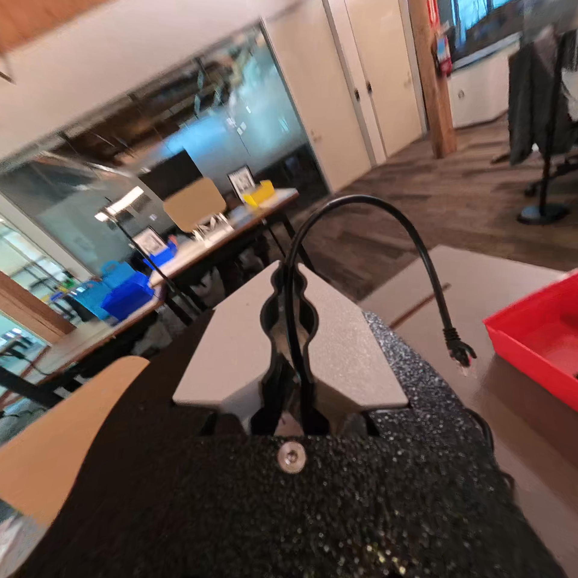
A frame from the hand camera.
From the viewpoint of this photo, the grey table located at (469, 281) is 0.71m away.
The distance from the camera to the red bin located at (531, 337) comes out to 0.52m.
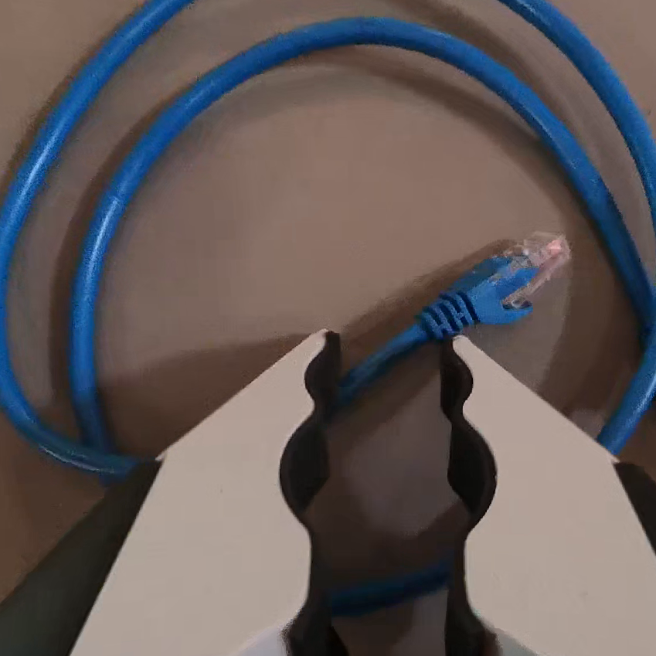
From the viewpoint of this photo, the spot at (512, 409) is 0.10m away.
The distance from the camera to the spot at (113, 53) comes out to 0.18m.
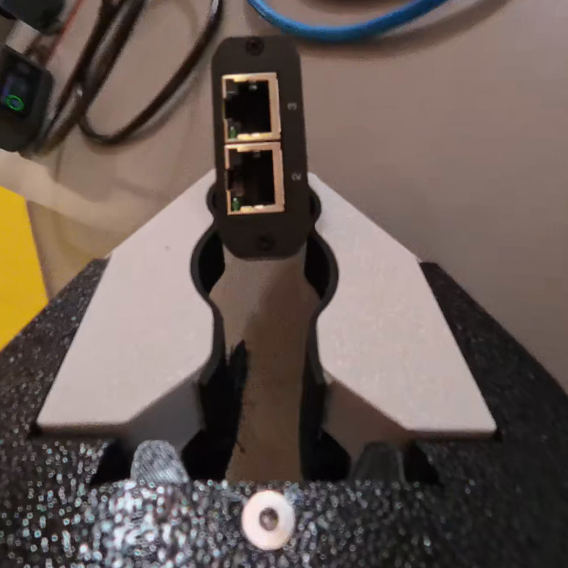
From the viewpoint of this photo, the switch located at (257, 149) is 0.10m away.
The distance from the camera to the table located at (559, 205) comes out to 0.12m.
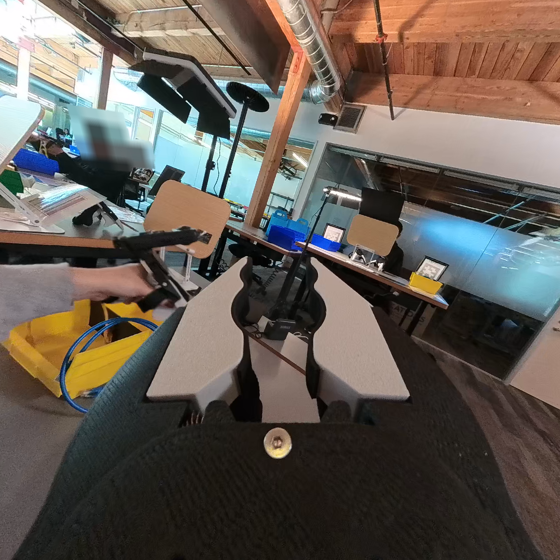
From the viewpoint of this photo, the spot at (293, 154) is 4.51m away.
The distance from the camera to the tabletop located at (30, 454) comes out to 0.31m.
